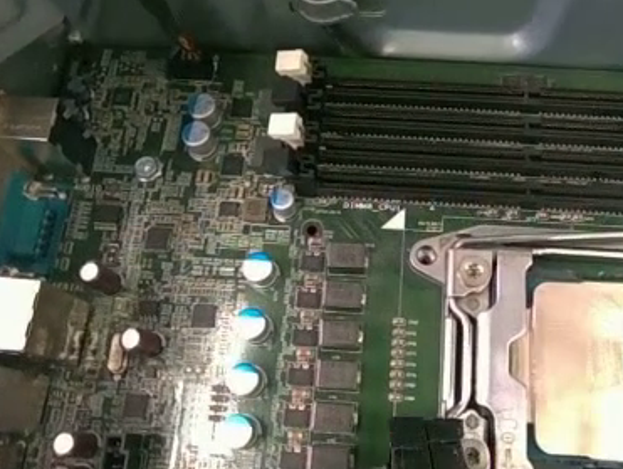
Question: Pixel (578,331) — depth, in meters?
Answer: From the lens, pixel (578,331) is about 0.164 metres away.

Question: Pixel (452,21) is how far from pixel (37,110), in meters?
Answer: Pixel (37,110) and pixel (452,21) sit about 0.117 metres from each other.

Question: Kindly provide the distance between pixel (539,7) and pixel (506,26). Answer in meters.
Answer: From pixel (539,7) to pixel (506,26) it is 0.013 metres.

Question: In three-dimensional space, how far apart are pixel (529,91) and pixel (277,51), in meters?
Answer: A straight line from pixel (529,91) to pixel (277,51) would be 0.078 metres long.

